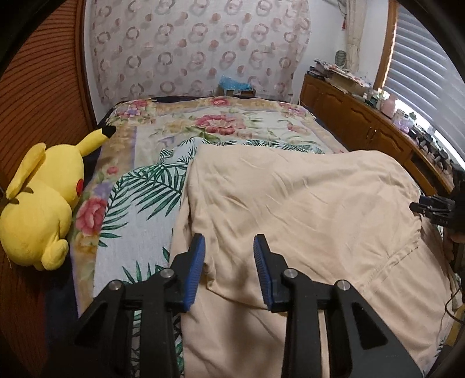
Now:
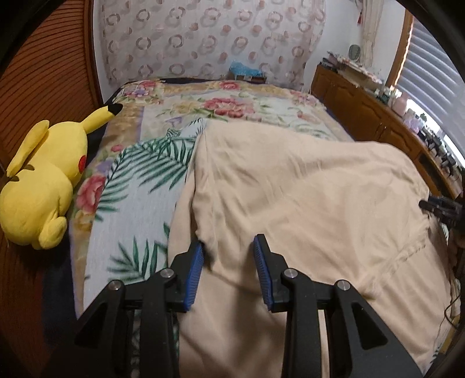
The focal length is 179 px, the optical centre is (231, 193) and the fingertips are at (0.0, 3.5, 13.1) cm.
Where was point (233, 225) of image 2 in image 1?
[225, 247]
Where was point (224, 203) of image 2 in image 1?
[216, 228]
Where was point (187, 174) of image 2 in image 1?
[181, 201]
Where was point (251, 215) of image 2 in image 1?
[241, 236]
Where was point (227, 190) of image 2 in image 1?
[218, 215]
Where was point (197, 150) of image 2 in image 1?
[189, 178]
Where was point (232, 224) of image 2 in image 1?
[224, 246]
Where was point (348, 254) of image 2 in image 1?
[335, 266]
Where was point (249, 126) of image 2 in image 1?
[238, 150]
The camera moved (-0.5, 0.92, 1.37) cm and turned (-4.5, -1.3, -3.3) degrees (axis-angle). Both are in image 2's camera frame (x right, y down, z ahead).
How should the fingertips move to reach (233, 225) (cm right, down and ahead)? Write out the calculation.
Match in image 1: (225, 247)
Lens distortion: small
Without the rotation = (225, 247) rotated by (4.5, 1.3, 3.3) degrees = (227, 232)
Disparity in y = 232 - 225 = 7 px, too small to triangulate
Depth ~ 13.6 cm
Right of the camera = (x - centre x) * depth / focal length = (233 - 231) * 13.6 / 179 = 0.2 cm
Down from the camera = (y - centre y) * depth / focal length = (225 - 193) * 13.6 / 179 = 2.4 cm
Offset = (right, down, depth) - fingertips = (0.2, 2.4, 13.6) - (0.0, 3.5, 13.1) = (0.2, -1.1, 0.5) cm
Between the fingers? maybe
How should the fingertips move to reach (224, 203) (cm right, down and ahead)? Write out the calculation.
Match in image 1: (216, 228)
Lens distortion: small
Without the rotation = (216, 228) rotated by (4.5, 1.3, 3.3) degrees = (219, 213)
Disparity in y = 213 - 203 = 10 px
Pixels from centre = 213 - 193 = 20 px
Depth = (focal length * move down - pixels from centre * move ahead) / disparity = (179 * 0.92 - 20 * 1.37) / 10 = (164.68 - 27.4) / 10 = 137.28 / 10 = 13.7 cm
Right of the camera = (x - centre x) * depth / focal length = (224 - 231) * 13.7 / 179 = -0.5 cm
Down from the camera = (y - centre y) * depth / focal length = (203 - 193) * 13.7 / 179 = 0.8 cm
Offset = (right, down, depth) - fingertips = (-0.5, 0.8, 13.7) - (0.0, 3.5, 13.1) = (-0.5, -2.7, 0.6) cm
Between the fingers? no
